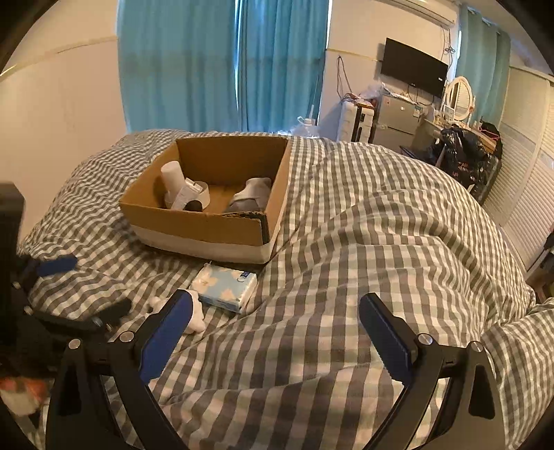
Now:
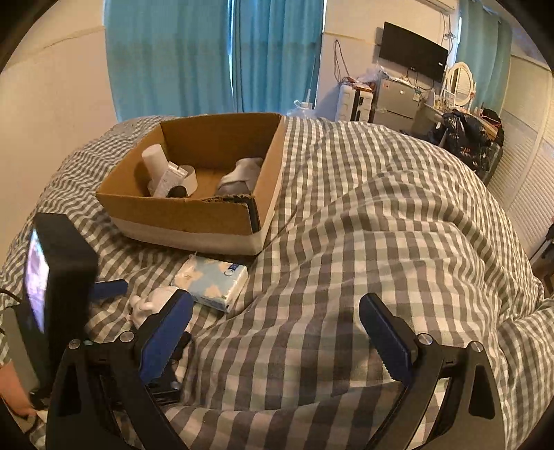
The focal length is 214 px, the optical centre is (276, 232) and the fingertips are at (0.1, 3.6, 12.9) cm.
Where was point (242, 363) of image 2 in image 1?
[257, 350]
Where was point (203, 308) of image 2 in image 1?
[217, 310]
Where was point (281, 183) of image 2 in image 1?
[286, 201]
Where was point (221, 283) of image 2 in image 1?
[234, 288]
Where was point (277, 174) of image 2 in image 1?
[284, 193]
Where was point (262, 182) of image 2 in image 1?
[272, 201]
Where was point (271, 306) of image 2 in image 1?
[279, 305]
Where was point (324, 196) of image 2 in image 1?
[325, 213]
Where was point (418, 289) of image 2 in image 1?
[400, 291]
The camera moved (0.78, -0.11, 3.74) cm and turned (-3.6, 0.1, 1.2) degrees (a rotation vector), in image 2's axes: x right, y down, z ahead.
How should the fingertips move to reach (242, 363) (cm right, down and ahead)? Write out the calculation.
In image 1: (257, 350)
Lens distortion: too large to triangulate
Depth ≈ 12.2 cm
Right of the camera ≈ -2.3 cm
Down from the camera ≈ 8.8 cm
Offset = (right, down, depth) − fingertips = (-2.3, 8.8, 12.2) − (0.1, 3.6, 12.9) = (-2.4, 5.2, -0.7) cm
Would the fingertips close on that exact spot? no
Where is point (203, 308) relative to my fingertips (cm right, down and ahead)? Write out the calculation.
In image 1: (217, 310)
Lens distortion: too large to triangulate
Depth ≈ 20.6 cm
Right of the camera ≈ -7.7 cm
Down from the camera ≈ 8.1 cm
Offset = (right, down, depth) − fingertips = (-7.7, 8.1, 20.6) − (0.1, 3.6, 12.9) = (-7.8, 4.5, 7.7) cm
Would the fingertips close on that exact spot? no
